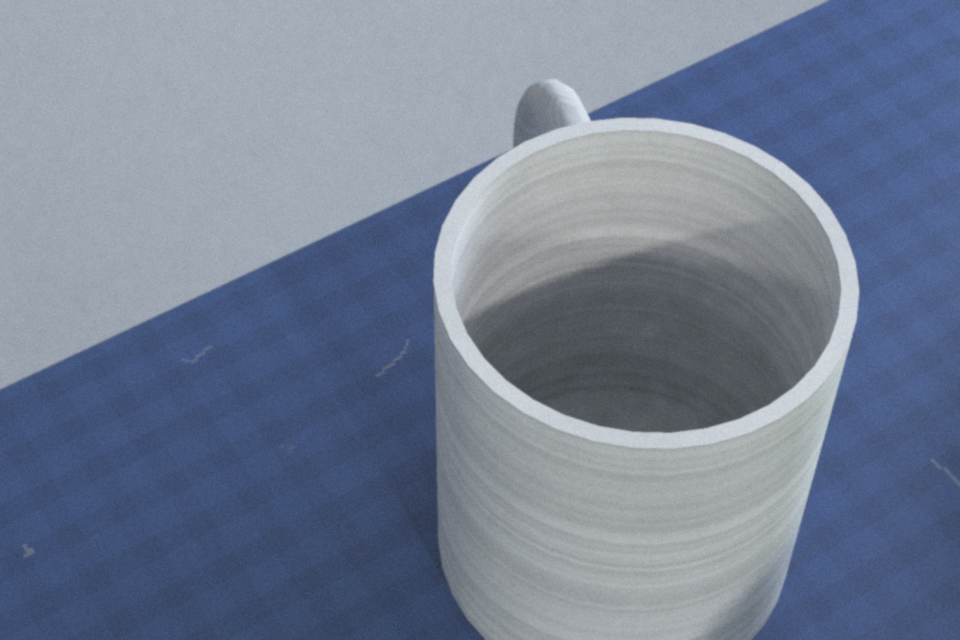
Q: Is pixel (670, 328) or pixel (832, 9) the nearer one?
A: Pixel (670, 328)
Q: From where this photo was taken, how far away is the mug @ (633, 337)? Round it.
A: 0.39 m
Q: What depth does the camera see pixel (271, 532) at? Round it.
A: 0.39 m
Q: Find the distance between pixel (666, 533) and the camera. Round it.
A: 0.32 m
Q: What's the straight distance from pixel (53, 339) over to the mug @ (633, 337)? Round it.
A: 1.06 m
